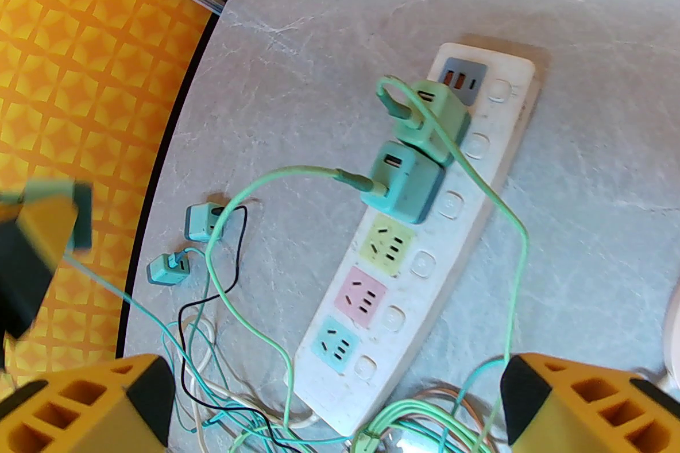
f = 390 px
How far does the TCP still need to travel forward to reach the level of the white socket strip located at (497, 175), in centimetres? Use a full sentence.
Ignoring sideways offset, the white socket strip located at (497, 175) is ahead of the fingertips along the gripper's axis by 14.5 cm.
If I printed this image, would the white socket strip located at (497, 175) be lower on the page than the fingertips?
No.
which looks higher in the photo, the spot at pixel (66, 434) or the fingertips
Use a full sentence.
In the photo, the fingertips appear higher than the spot at pixel (66, 434).
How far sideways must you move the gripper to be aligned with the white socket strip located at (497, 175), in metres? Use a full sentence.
For the fingers to line up with the white socket strip located at (497, 175), the hand should shift 0.105 m right.
